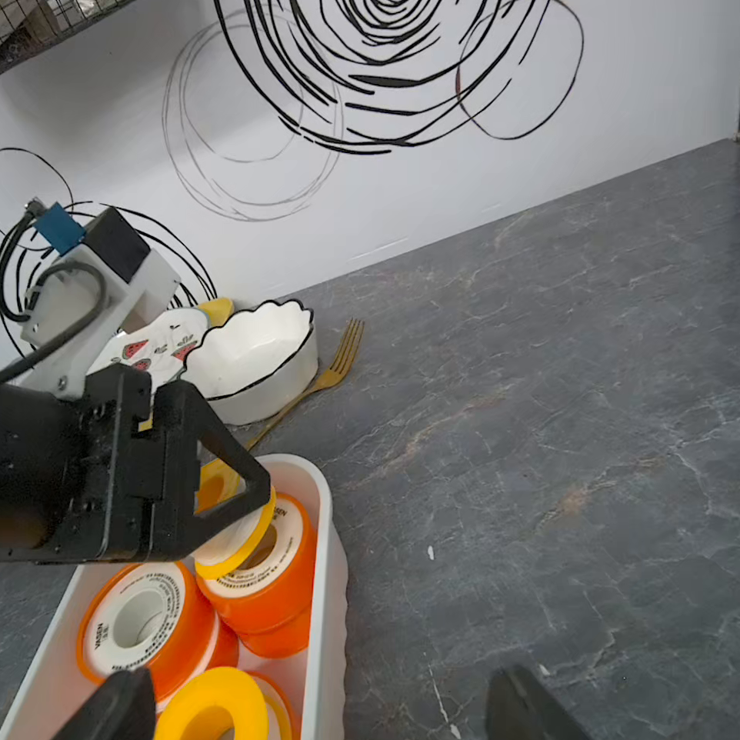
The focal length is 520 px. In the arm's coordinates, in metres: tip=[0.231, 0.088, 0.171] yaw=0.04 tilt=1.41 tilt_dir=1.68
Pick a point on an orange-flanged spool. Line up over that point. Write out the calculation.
Orange-flanged spool: pixel (266, 577)
Going straight down, the gripper lands: below the image
Gap right in the image ≈ -0.079 m
Gap up in the image ≈ 0.116 m
Image right, in the arm's axes = (cos(yaw), sin(yaw)) = (cos(0.04), sin(0.04)) = (0.999, 0.040)
Image up, in the arm's axes = (-sin(yaw), cos(yaw)) = (-0.040, 0.999)
Move = gap right × image right + gap up × image up = -0.079 × (0.999, 0.040) + 0.116 × (-0.040, 0.999) = (-0.084, 0.113) m
Goal = tip + move = (0.231, 0.088) + (-0.084, 0.113) = (0.147, 0.201) m
Distance to move = √((-0.084)² + 0.113²) = 0.141 m
Lined up before moving (within 0.02 m)? 0.141 ≥ 0.02, so no
